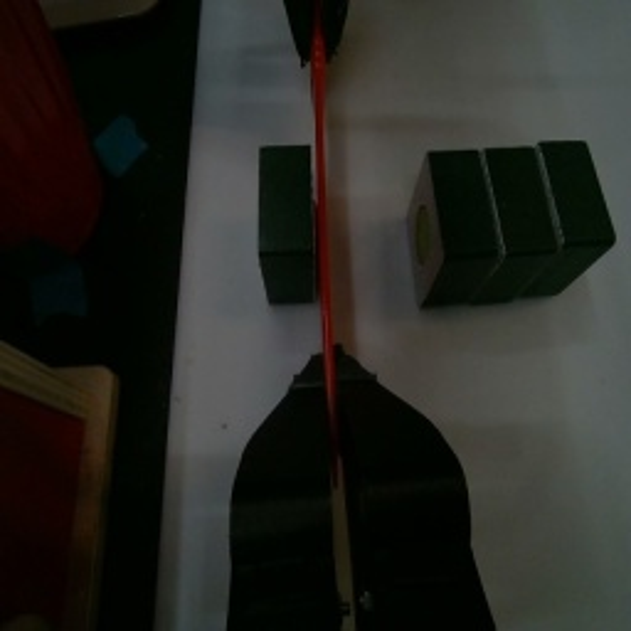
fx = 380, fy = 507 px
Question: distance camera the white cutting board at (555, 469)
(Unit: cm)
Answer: 14.8 cm or so.

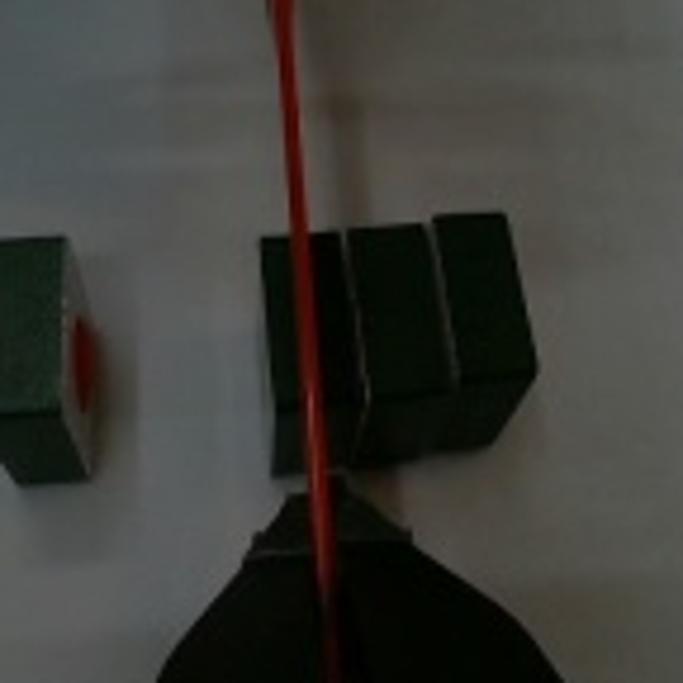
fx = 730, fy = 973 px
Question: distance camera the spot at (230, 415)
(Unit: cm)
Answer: 19.5 cm or so.

